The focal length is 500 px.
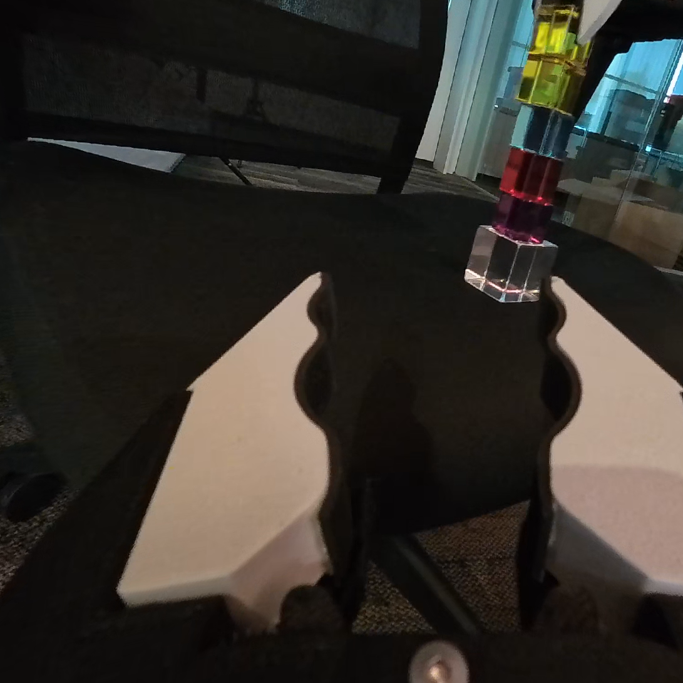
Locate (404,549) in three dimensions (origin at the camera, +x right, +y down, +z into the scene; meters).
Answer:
(0.067, 0.205, 0.500)

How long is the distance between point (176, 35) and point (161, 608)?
0.559 m

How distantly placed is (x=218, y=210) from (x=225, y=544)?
313 mm

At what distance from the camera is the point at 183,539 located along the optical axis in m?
0.073

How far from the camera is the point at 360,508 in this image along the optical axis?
0.181 m

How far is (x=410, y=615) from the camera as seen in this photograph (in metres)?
0.618

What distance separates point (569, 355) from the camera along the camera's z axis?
0.094 m

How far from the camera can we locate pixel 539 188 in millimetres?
278

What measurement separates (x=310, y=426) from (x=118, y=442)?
3.78 inches

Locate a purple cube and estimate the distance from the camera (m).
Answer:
(523, 216), 0.285 m

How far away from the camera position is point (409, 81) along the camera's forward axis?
0.643 m

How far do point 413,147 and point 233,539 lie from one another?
712mm

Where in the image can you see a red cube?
(529, 176)

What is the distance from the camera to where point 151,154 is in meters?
0.881

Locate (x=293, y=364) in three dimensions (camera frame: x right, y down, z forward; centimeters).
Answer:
(-0.8, 0.4, 10.2)

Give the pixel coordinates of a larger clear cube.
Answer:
(507, 270)

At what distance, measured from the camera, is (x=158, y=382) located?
0.175 m
